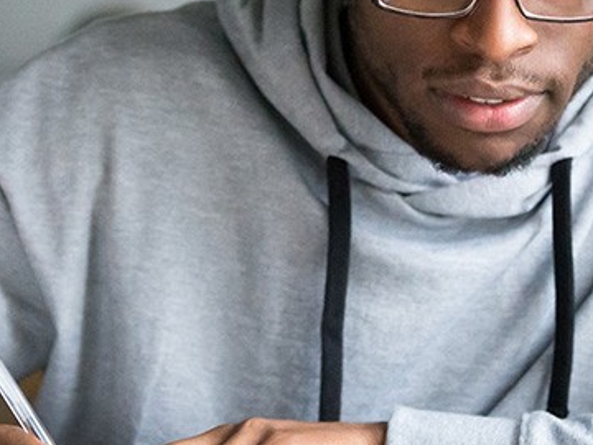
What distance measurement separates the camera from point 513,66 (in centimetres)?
130

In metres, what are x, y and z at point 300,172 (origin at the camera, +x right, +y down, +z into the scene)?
(0.00, -0.04, 1.44)

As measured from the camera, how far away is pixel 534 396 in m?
1.40

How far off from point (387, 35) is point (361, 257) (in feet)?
0.55

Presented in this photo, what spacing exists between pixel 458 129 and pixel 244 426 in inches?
14.2

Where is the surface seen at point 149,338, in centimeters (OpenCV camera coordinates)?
(-11, 9, 141)

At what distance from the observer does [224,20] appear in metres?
1.50

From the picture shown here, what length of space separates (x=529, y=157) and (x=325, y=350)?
207mm

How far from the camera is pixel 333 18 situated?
1.50m

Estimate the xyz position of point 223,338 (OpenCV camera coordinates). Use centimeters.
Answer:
(-6, 9, 142)

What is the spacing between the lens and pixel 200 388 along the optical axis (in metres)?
1.42

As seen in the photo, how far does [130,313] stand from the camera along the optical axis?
142 centimetres

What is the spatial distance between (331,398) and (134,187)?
0.75 ft

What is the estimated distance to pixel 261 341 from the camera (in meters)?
1.42

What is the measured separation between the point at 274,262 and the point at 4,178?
22 centimetres

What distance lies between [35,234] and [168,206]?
106mm

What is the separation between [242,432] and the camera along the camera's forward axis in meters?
1.06

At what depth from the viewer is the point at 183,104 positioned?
57.7 inches
